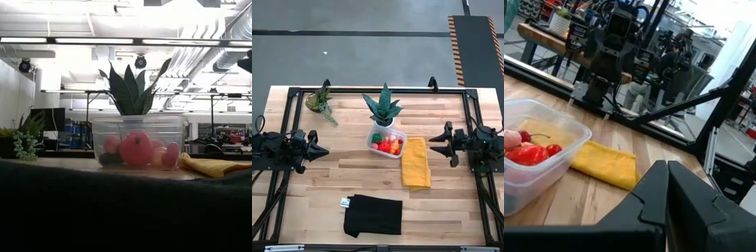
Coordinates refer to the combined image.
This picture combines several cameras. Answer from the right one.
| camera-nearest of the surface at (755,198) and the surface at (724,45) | The surface at (755,198). |
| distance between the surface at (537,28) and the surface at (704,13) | 3.2 m. |
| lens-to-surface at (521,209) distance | 0.3 m. |
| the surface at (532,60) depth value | 1.9 m. |
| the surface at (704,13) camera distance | 4.1 m. |
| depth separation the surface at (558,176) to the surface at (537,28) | 1.4 m. |
